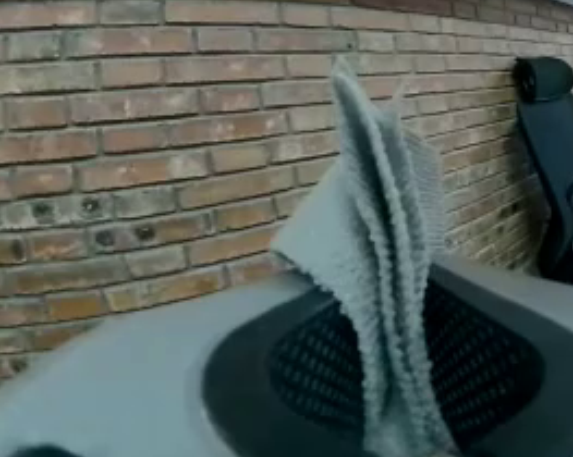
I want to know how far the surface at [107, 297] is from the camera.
I'd estimate 0.675 meters.
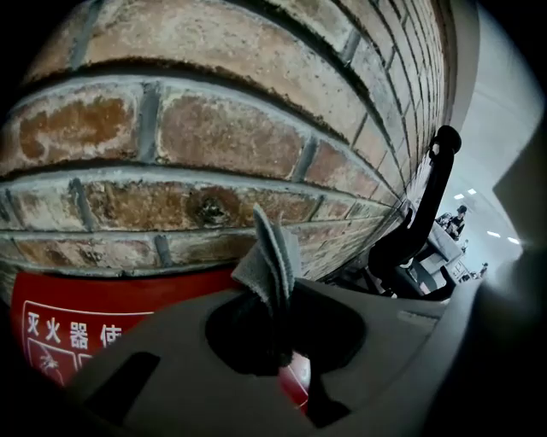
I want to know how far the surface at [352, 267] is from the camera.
I'd estimate 1.042 meters.
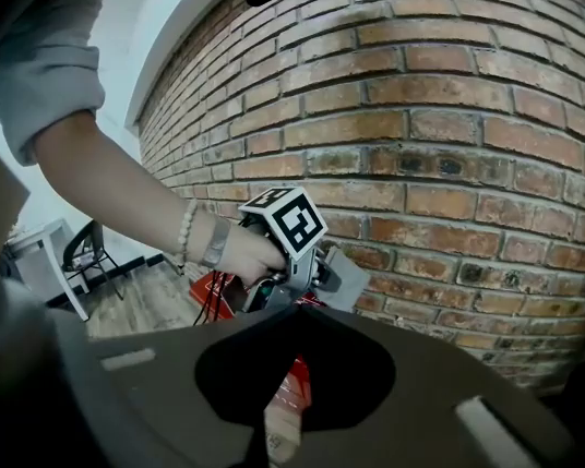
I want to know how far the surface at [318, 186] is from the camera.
I'd estimate 0.317 meters.
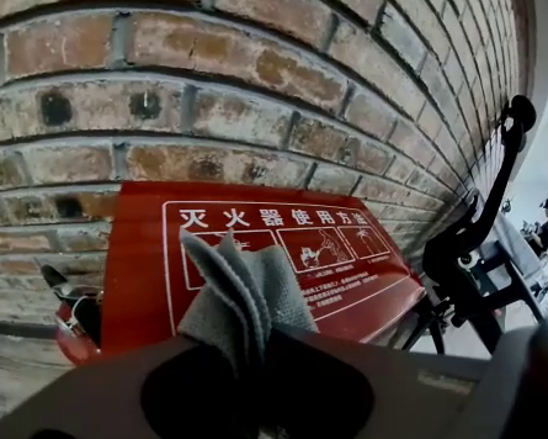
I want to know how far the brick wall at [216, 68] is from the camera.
I'd estimate 0.139 meters.
